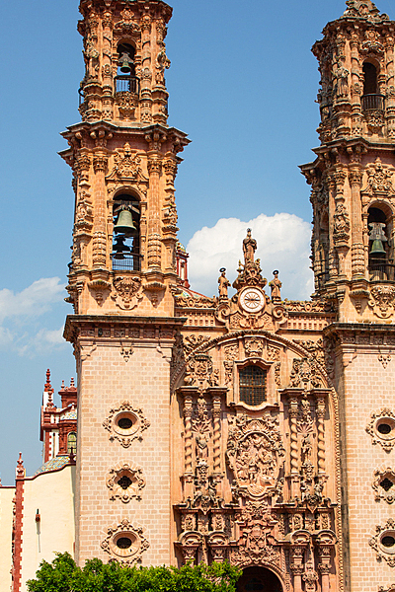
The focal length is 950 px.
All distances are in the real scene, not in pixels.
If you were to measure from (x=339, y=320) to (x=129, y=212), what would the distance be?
30.4ft

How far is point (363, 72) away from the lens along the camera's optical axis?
4201 centimetres

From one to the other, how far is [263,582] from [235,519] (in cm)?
316

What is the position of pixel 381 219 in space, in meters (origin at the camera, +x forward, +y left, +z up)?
(40.69, -7.88, 3.27)

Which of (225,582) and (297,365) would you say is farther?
(297,365)

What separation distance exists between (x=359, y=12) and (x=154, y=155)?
38.9ft

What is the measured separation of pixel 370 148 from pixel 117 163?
34.5ft

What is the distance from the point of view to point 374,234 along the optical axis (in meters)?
39.4

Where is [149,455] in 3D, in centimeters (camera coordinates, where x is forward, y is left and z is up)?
(3461, 174, -581)

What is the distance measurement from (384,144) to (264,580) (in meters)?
18.4

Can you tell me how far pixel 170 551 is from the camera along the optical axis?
34176 millimetres

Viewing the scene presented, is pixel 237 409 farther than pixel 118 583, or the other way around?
pixel 237 409

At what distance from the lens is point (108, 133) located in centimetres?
3786

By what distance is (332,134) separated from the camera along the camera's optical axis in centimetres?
3995

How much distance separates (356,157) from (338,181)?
1305 mm

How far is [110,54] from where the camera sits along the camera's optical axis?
128 feet

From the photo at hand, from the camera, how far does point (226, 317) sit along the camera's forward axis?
3757 centimetres

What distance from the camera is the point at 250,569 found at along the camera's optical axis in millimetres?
36035

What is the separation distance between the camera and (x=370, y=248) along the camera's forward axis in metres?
39.0

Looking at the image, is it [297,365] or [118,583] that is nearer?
[118,583]

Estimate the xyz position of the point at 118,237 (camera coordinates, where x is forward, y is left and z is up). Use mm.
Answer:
(37982, 3141, 2319)
